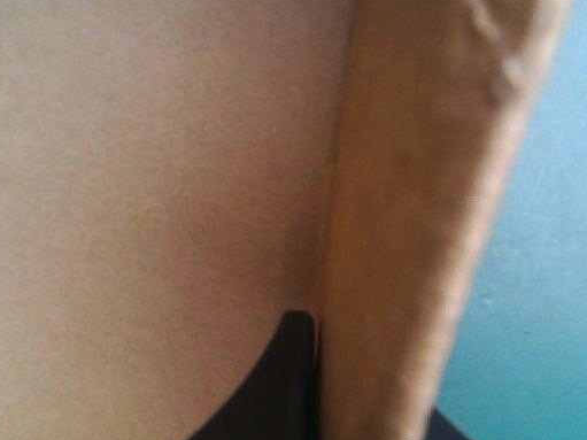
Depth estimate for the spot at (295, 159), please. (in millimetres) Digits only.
144
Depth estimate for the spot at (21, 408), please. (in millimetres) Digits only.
166
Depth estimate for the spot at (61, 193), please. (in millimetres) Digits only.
148
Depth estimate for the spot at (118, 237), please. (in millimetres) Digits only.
151
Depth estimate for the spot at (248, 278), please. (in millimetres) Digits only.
154
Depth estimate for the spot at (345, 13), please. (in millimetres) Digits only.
134
